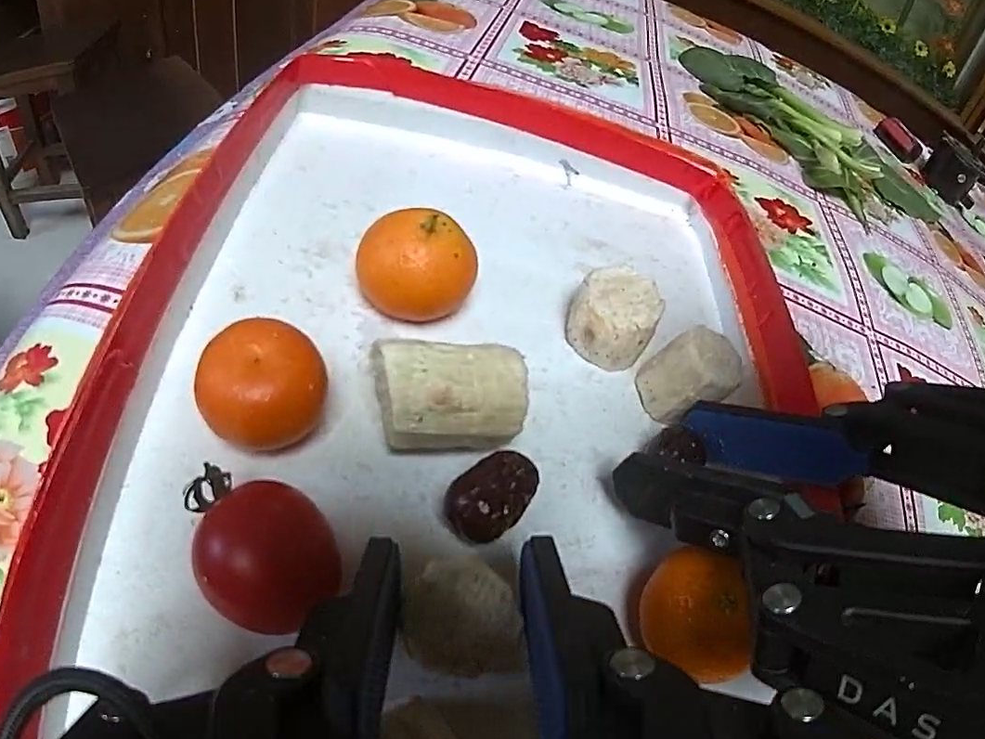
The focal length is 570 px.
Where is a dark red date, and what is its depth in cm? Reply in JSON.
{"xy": [487, 499], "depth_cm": 13.4}
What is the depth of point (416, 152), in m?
0.225
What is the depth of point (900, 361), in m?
0.233
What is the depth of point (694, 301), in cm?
21.5
